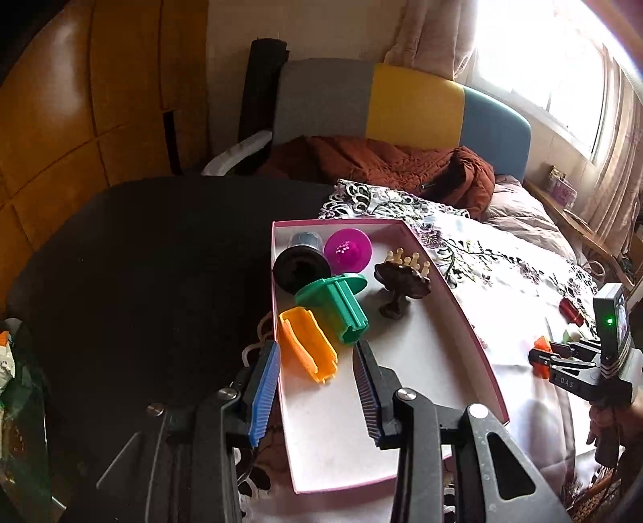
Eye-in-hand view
> Can you see whether pixel x=449, y=427 or pixel x=410, y=244 is farther from the camera?
Pixel x=410, y=244.
> What's farther from the viewpoint: pixel x=407, y=366 or pixel x=247, y=110?
Pixel x=247, y=110.
> What's the camera depth reading for pixel x=328, y=95?
~76.9 cm.
> Are the camera and pixel x=168, y=235 separated by more than 54 cm?
No.
